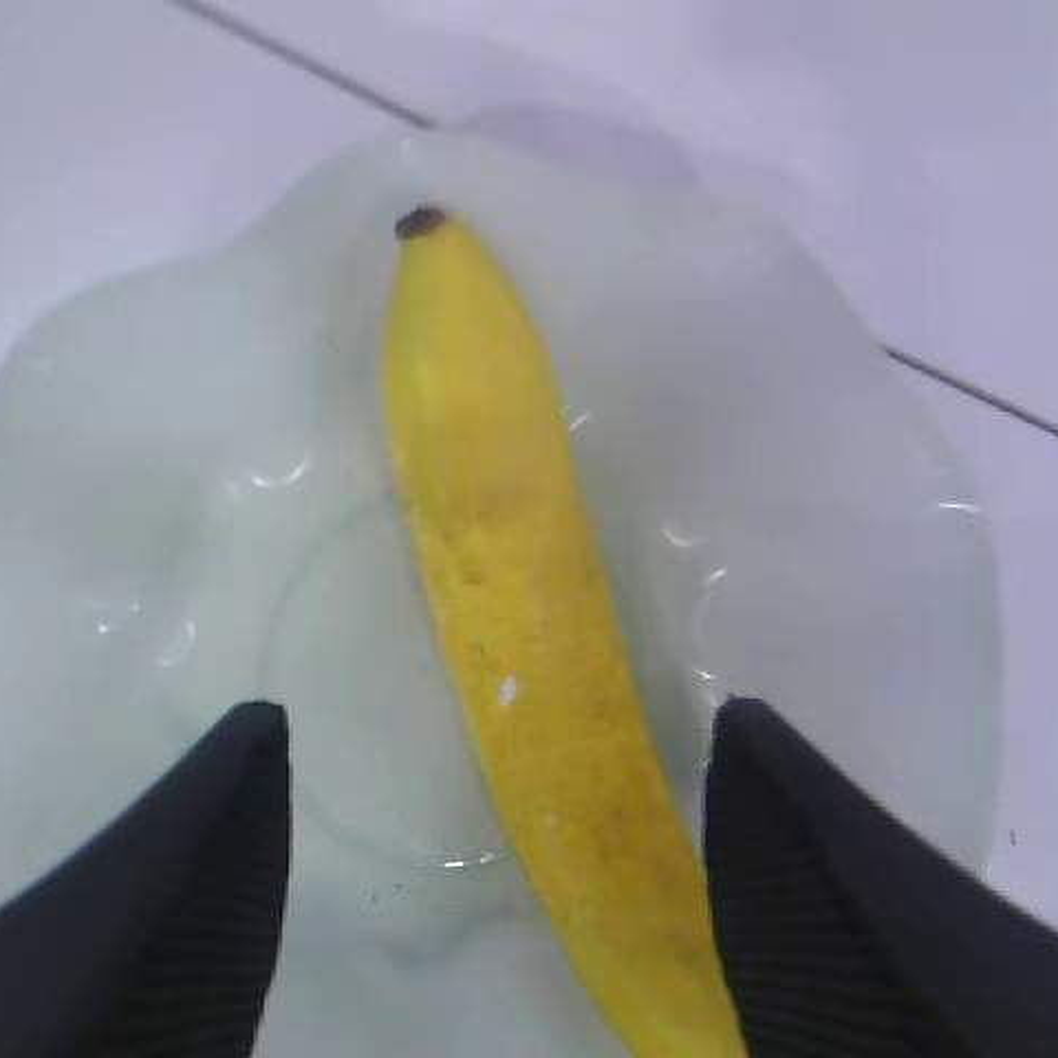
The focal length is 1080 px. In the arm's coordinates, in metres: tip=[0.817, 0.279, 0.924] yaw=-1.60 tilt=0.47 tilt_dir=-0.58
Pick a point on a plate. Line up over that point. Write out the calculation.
Plate: pixel (184, 549)
Where the gripper would land: (344, 647)
Error right in the picture: about -0.036 m
Error up in the picture: about 0.023 m
Picture right, in the arm's axes = (cos(yaw), sin(yaw)) = (cos(-1.60), sin(-1.60)) = (-0.029, -1.000)
Picture up, in the arm's axes = (-sin(yaw), cos(yaw)) = (1.000, -0.029)
Move = error right * picture right + error up * picture up = -0.036 * (-0.029, -1.000) + 0.023 * (1.000, -0.029) = (0.024, 0.035) m
Target = tip + move = (0.817, 0.279) + (0.024, 0.035) = (0.841, 0.314) m
Length of the move = sqrt(0.024^2 + 0.035^2) = 0.042 m
Lined up before moving (within 0.02 m)? 0.042 >= 0.02, so no
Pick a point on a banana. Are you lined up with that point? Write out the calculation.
Banana: pixel (497, 516)
Where the gripper would land: (344, 647)
Error right in the picture: about 0.024 m
Error up in the picture: about 0.031 m
Picture right, in the arm's axes = (cos(yaw), sin(yaw)) = (cos(-1.60), sin(-1.60)) = (-0.029, -1.000)
Picture up, in the arm's axes = (-sin(yaw), cos(yaw)) = (1.000, -0.029)
Move = error right * picture right + error up * picture up = 0.024 * (-0.029, -1.000) + 0.031 * (1.000, -0.029) = (0.030, -0.025) m
Target = tip + move = (0.817, 0.279) + (0.030, -0.025) = (0.847, 0.254) m
Length of the move = sqrt(0.030^2 + (-0.025)^2) = 0.039 m
Lined up (within 0.02 m)? 0.039 >= 0.02, so no
